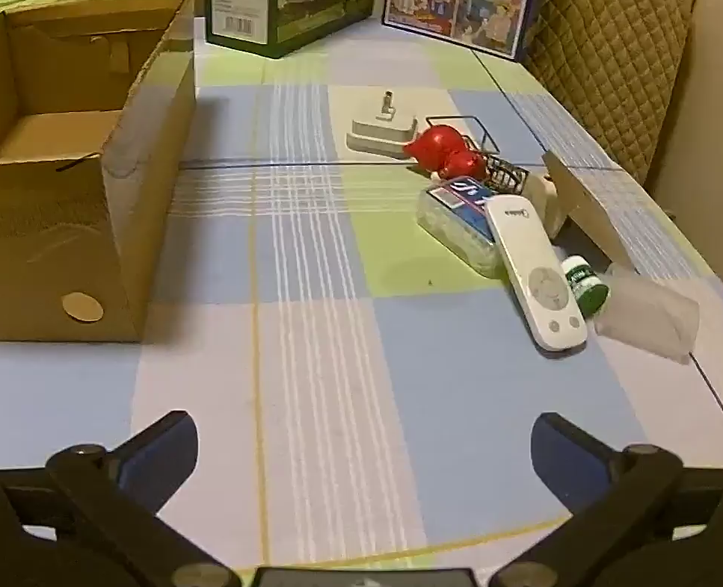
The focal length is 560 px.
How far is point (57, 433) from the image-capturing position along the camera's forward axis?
0.27m

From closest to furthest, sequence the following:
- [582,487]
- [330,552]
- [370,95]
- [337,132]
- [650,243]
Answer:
1. [582,487]
2. [330,552]
3. [650,243]
4. [337,132]
5. [370,95]

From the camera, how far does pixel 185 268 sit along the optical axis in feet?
1.22

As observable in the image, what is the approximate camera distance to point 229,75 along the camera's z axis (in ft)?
2.03

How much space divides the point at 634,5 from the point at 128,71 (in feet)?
2.72

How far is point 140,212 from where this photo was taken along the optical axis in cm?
31.8

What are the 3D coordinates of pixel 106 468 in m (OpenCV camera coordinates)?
(-0.045, 0.031, 0.087)

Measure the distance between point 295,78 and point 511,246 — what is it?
0.39 meters

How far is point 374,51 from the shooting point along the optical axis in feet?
2.35

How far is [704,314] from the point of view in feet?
1.27

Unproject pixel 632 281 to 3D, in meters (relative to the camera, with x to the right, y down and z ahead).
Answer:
(0.190, -0.007, 0.360)

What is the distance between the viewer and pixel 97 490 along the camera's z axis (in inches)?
3.03

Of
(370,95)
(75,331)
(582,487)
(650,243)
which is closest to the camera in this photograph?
(582,487)

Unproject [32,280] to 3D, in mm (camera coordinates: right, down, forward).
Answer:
(-183, -6, 273)

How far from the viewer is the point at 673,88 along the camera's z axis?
2.993 feet

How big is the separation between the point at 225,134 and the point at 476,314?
0.31 meters

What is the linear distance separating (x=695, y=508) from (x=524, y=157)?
506 mm

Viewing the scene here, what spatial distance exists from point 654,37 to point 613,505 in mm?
1045

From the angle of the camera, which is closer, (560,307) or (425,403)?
(425,403)

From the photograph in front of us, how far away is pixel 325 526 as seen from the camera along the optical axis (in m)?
0.25

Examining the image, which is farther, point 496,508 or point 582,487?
point 496,508

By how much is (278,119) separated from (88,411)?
36.6cm

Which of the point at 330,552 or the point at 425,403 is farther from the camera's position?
the point at 425,403
